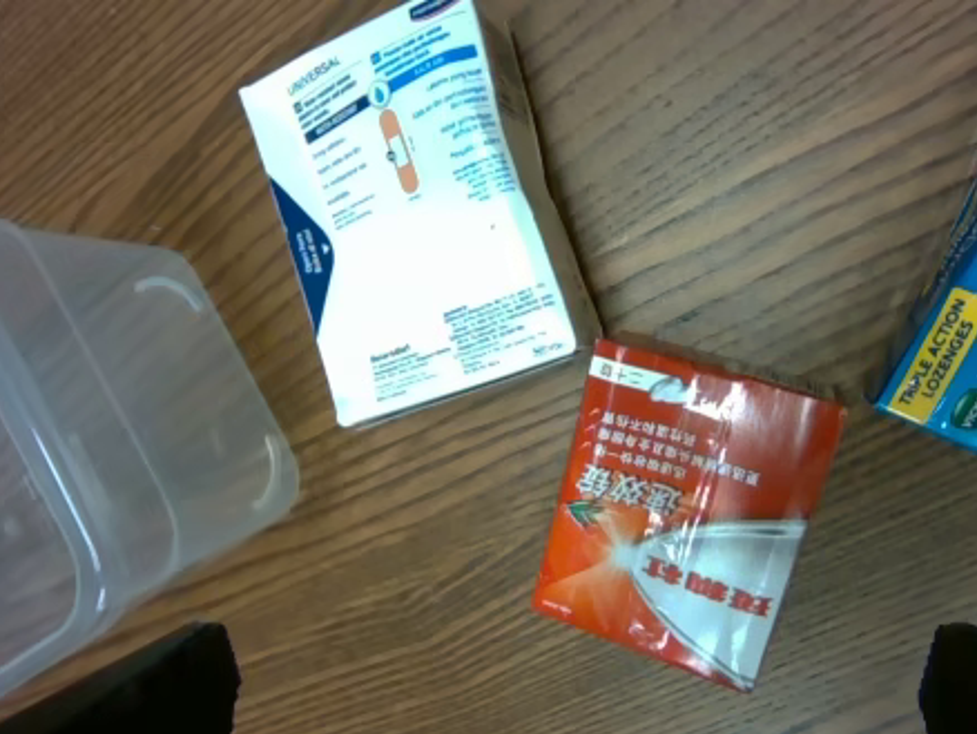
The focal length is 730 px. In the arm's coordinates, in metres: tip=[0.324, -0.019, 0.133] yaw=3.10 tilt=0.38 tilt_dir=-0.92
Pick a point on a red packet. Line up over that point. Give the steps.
Red packet: at (701, 449)
Spot straight below the gripper: (670, 469)
Offset right in the picture ≈ 0.008 m
Offset up in the picture ≈ 0.006 m
Picture right, in the arm's axes = (cos(yaw), sin(yaw)) = (cos(3.10), sin(3.10)) = (-0.999, 0.042)
Picture up, in the arm's axes = (-sin(yaw), cos(yaw)) = (-0.042, -0.999)
Move = offset right × picture right + offset up × picture up = 0.008 × (-0.999, 0.042) + 0.006 × (-0.042, -0.999) = (-0.008, -0.006) m
New position = tip + move = (0.324, -0.019) + (-0.008, -0.006) = (0.316, -0.025) m
Distance to move = √((-0.008)² + (-0.006)²) = 0.010 m
Lined up before the move (within 0.02 m)? 0.010 < 0.02, so yes
